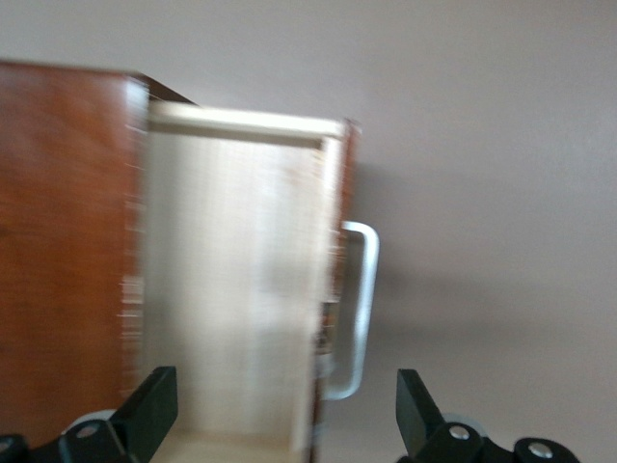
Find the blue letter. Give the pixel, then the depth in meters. I can't spot any blue letter.
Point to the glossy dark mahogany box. (64, 251)
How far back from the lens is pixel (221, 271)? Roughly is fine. Depth: 0.35 m.
